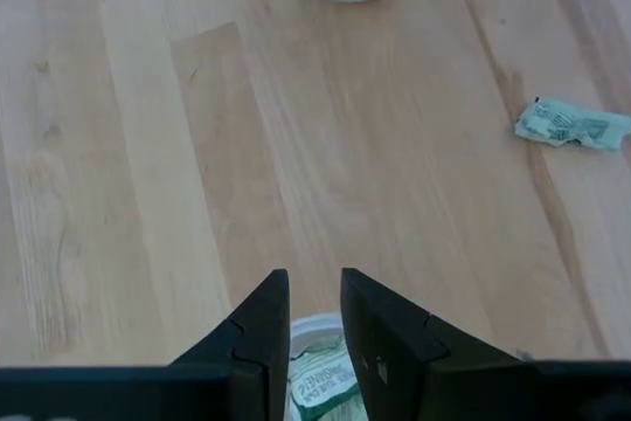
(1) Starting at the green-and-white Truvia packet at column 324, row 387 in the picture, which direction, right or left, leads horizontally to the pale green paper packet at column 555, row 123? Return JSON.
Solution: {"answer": "right"}
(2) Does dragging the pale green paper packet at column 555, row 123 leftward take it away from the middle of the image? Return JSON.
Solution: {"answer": "no"}
